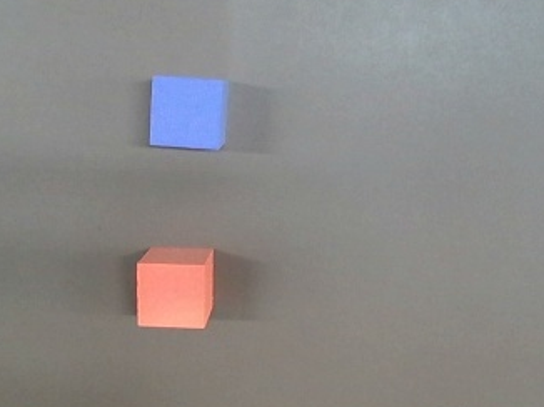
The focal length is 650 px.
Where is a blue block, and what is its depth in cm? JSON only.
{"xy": [189, 105], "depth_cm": 55.1}
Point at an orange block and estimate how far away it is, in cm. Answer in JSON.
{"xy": [174, 276], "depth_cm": 57.9}
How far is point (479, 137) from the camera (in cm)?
61.2
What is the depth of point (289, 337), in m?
0.65
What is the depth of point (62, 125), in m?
0.62
